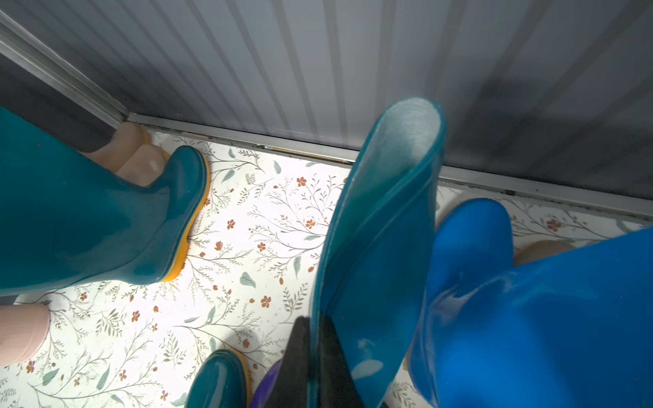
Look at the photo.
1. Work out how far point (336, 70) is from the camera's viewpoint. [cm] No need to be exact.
Approximately 28 centimetres.
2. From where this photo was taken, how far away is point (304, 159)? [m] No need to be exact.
Maybe 0.43 metres.
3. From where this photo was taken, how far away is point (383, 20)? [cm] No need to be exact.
I'd estimate 22 centimetres.
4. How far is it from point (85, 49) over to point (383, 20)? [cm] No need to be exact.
~52 centimetres
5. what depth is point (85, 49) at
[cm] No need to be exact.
I'd say 41 centimetres.
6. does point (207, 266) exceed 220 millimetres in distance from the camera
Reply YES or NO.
YES
